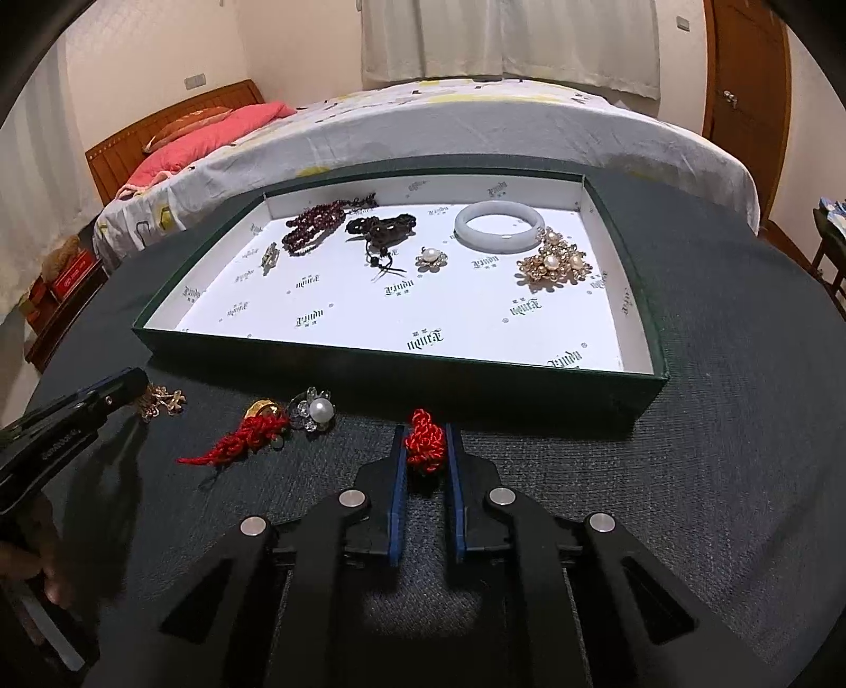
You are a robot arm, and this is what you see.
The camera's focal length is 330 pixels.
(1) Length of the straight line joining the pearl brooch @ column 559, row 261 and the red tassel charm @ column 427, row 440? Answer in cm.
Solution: 13.4
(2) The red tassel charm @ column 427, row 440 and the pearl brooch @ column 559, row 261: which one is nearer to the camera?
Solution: red tassel charm
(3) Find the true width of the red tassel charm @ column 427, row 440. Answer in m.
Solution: 0.014
